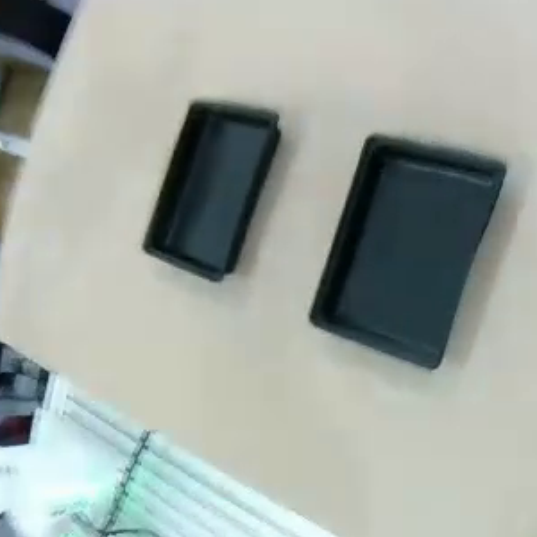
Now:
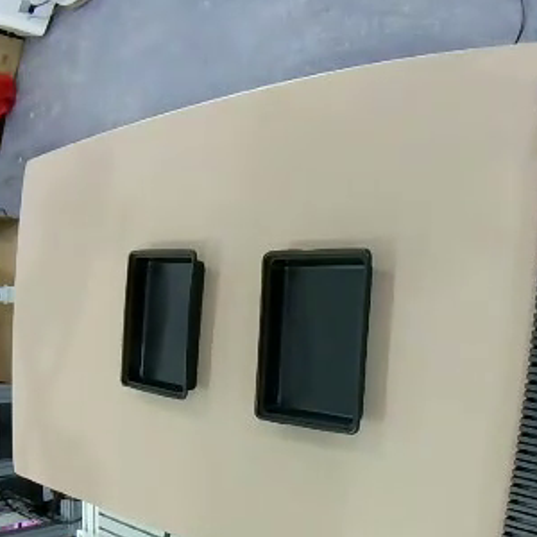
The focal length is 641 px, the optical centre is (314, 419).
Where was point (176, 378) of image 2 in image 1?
[213, 257]
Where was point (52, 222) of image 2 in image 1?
[102, 59]
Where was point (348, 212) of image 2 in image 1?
[482, 117]
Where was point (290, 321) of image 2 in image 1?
[380, 222]
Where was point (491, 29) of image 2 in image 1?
out of view
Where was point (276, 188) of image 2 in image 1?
[397, 71]
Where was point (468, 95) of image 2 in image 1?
out of view
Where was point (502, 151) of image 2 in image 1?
out of view
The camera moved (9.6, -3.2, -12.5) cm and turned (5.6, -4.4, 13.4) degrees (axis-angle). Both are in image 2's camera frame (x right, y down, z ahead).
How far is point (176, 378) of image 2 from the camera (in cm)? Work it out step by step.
In image 1: (213, 257)
Lens distortion: small
With the camera's turn undone = (213, 257) rotated by (-5.6, 4.4, -13.4) degrees = (237, 344)
Parallax in x = 237 - 176 = 61 px
Pixels from centre = 237 - 314 = -77 px
Depth = (focal length · move right - pixels from centre · move ahead) / parallax = (641 · 9.6 - (-77) · (-12.5)) / 61 = (6153.6 - 962.5) / 61 = 5191.1 / 61 = 85.1 cm
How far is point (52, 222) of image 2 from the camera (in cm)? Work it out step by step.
In image 1: (102, 59)
Lens distortion: too large to triangulate
Depth ≈ 101.1 cm
